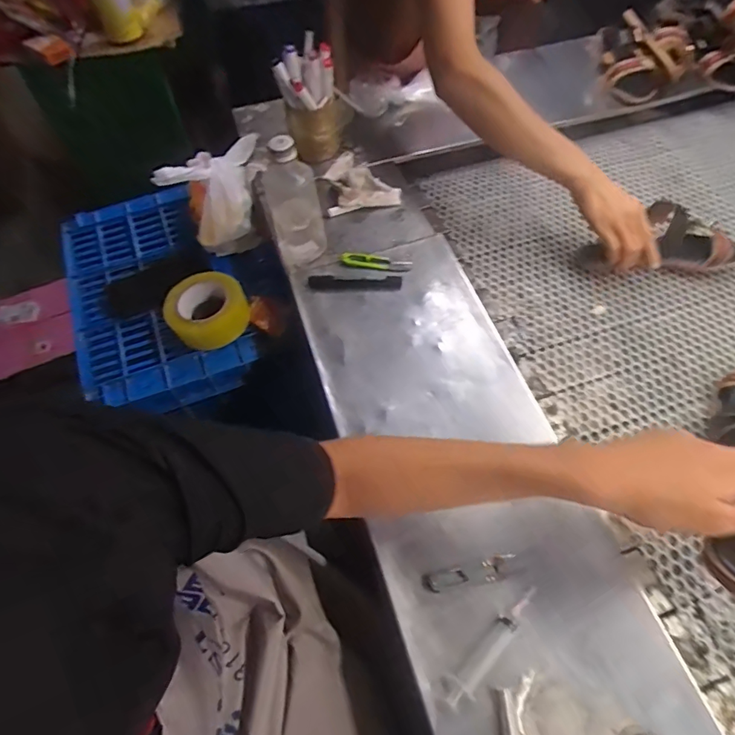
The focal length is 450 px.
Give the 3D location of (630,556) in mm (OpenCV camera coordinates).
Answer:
(291, 209, 498)

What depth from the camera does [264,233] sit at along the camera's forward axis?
816 mm

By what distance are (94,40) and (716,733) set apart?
1.564m

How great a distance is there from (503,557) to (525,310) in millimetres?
353

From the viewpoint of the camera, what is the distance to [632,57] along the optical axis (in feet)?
2.800

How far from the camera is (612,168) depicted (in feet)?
2.663

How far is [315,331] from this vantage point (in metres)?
0.606

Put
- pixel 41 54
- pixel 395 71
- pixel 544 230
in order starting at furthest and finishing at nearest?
pixel 41 54 → pixel 395 71 → pixel 544 230

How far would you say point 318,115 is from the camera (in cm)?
70.4

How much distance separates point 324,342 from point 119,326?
1.231 ft

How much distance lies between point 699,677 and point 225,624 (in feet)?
1.575

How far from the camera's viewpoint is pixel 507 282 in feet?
2.273

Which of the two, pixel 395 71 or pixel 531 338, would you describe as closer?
pixel 531 338

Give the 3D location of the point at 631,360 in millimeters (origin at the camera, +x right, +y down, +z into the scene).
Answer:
(362, -10, 618)

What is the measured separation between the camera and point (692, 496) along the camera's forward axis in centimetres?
32.9

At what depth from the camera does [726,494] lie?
0.327 m

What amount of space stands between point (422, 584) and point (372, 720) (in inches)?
7.98

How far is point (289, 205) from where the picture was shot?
24.01 inches

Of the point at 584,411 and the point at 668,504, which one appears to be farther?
the point at 584,411

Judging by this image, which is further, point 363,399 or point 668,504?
point 363,399

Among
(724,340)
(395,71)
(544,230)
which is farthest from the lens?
(395,71)

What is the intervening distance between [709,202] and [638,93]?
277mm

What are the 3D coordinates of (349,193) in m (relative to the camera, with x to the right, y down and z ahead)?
(-0.029, -0.274, 0.709)
